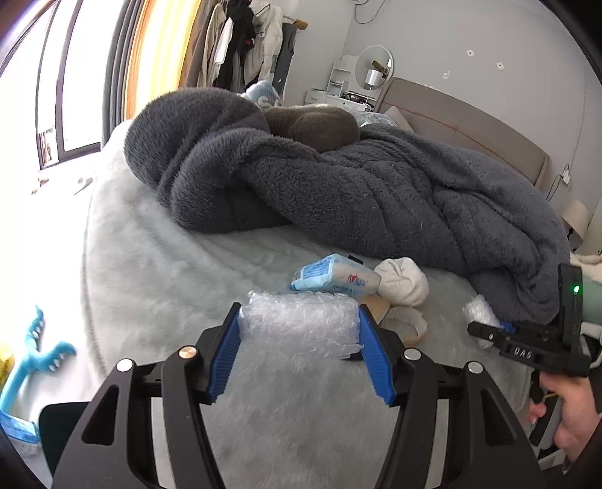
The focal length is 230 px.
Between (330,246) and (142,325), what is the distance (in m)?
0.248

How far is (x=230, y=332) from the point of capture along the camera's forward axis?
93mm

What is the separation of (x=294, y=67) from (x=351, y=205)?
2.293 meters

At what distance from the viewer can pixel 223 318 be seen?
0.584ft

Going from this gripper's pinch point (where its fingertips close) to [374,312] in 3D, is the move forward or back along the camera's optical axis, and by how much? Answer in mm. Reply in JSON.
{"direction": "forward", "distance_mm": 49}

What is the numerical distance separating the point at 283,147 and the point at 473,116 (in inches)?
74.88

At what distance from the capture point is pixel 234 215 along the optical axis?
27.4 cm

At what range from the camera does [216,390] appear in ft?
0.207

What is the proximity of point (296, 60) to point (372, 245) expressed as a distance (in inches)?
91.78

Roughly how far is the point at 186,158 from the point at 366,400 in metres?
0.292

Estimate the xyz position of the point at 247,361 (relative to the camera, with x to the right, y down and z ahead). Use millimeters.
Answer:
(-38, 82, 153)

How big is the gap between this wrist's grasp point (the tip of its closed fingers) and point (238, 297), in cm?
8.9

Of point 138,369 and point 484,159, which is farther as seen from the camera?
point 484,159

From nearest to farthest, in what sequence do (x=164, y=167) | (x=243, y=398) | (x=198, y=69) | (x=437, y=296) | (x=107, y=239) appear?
1. (x=243, y=398)
2. (x=107, y=239)
3. (x=164, y=167)
4. (x=437, y=296)
5. (x=198, y=69)

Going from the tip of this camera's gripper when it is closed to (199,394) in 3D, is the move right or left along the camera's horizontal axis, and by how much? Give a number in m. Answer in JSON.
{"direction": "left", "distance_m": 0.031}

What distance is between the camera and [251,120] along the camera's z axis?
0.303m

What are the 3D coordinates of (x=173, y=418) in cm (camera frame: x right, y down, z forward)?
(-3.4, 4.6, 4.3)

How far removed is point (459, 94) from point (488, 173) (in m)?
1.831

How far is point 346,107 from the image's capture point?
5.887 ft

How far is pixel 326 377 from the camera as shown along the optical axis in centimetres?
15.8

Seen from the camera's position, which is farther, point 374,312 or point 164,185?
point 164,185

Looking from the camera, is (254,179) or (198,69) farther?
(198,69)

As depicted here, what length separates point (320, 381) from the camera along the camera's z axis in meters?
0.153

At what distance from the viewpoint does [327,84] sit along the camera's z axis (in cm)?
208.6

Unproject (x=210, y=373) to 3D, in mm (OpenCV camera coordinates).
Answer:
(-30, 41, 66)

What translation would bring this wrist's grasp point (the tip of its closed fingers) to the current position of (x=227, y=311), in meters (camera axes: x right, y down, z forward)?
(-0.060, 0.018, 0.054)

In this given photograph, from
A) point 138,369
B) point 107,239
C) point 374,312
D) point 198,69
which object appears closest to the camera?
point 138,369
